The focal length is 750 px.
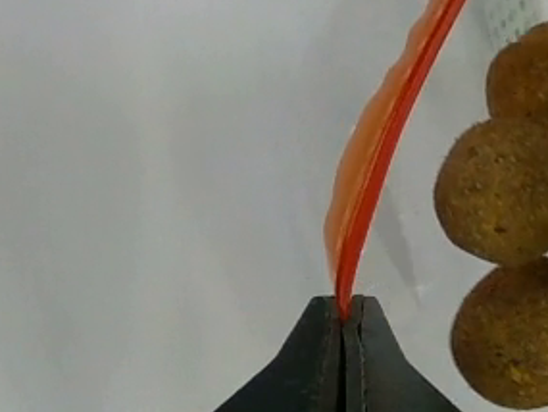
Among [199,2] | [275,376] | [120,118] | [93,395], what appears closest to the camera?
[275,376]

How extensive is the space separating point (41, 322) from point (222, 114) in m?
0.13

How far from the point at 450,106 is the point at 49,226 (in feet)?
0.73

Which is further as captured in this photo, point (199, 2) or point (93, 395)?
point (199, 2)

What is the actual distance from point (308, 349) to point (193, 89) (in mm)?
283

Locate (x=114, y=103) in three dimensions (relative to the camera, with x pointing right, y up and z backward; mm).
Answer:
(-76, 49, -368)

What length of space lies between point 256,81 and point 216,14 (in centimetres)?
4.1

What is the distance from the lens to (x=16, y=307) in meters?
0.34

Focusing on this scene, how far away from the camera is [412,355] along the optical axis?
0.38m

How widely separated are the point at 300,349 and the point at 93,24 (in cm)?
29.8

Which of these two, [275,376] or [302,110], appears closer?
[275,376]

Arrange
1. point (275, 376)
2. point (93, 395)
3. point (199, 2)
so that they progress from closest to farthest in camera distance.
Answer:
point (275, 376) → point (93, 395) → point (199, 2)

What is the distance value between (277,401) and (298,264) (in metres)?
0.28

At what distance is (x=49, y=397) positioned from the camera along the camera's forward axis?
1.086 ft

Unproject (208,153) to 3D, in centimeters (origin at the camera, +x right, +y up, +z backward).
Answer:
(-3.1, 2.6, -37.5)

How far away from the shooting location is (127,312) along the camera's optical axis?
34.8 centimetres

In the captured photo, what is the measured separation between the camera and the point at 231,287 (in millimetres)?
363

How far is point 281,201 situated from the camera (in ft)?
1.25

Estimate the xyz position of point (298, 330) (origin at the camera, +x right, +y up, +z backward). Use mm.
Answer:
(4, -20, -123)

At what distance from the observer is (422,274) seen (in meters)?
0.39

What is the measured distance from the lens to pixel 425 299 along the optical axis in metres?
0.39

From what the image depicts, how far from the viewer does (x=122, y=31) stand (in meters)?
0.38

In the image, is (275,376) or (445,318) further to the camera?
(445,318)
